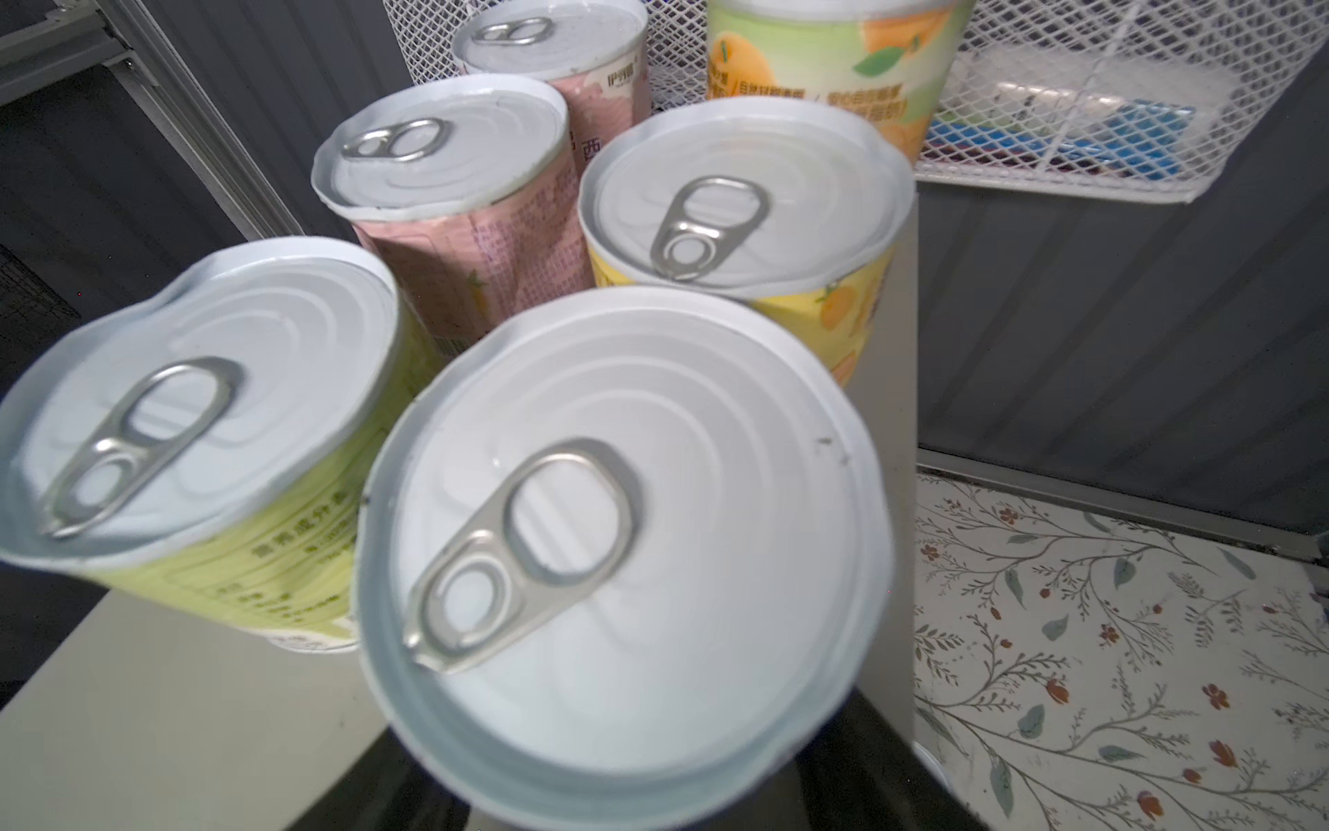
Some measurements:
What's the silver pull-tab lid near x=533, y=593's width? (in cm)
1.9 centimetres
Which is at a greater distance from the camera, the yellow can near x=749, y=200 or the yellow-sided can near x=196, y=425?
the yellow can
